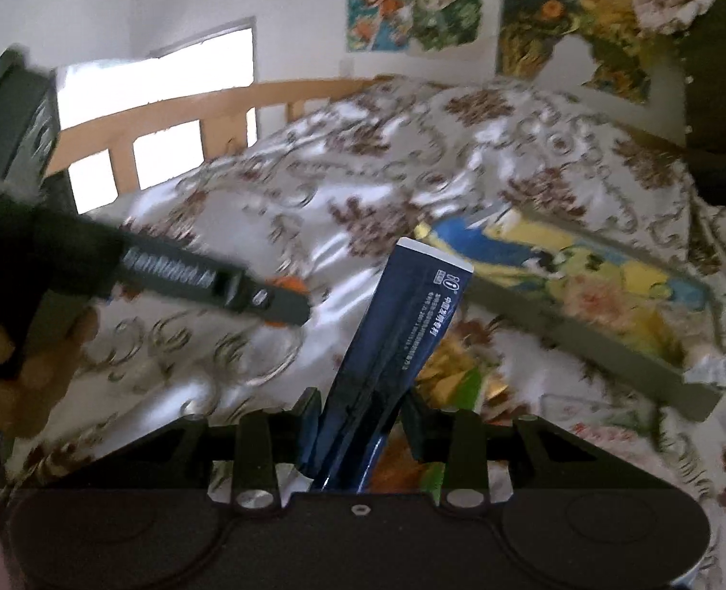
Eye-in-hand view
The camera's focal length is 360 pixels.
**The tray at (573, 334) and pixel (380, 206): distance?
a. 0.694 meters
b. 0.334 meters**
b.

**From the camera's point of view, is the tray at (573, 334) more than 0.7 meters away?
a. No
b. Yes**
a.

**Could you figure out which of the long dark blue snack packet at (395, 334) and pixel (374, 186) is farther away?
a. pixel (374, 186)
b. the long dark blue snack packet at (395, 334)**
a.

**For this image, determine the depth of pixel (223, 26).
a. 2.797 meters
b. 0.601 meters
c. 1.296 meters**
c.

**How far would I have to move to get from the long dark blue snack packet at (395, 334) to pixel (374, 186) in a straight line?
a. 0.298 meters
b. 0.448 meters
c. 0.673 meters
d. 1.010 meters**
b.

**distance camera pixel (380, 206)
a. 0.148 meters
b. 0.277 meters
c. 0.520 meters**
c.

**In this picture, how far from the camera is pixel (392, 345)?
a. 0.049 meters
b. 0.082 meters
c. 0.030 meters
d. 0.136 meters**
d.

